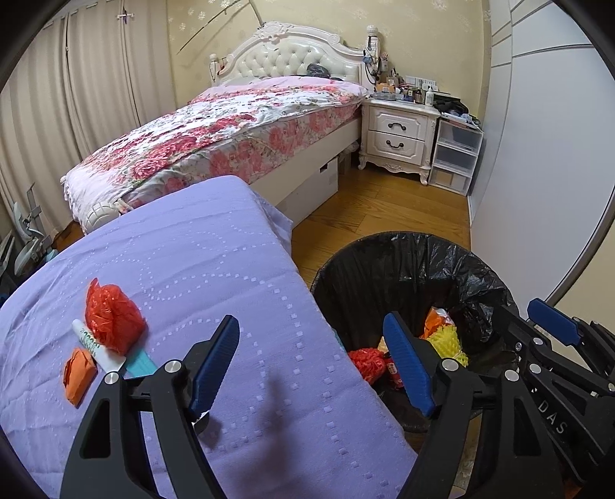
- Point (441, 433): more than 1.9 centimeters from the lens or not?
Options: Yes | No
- Yes
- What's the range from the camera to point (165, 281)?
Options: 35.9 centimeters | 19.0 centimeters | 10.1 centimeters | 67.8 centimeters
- 19.0 centimeters
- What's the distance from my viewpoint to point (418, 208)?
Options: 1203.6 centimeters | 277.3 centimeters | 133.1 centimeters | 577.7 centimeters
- 133.1 centimeters
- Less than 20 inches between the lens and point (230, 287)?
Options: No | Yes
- Yes
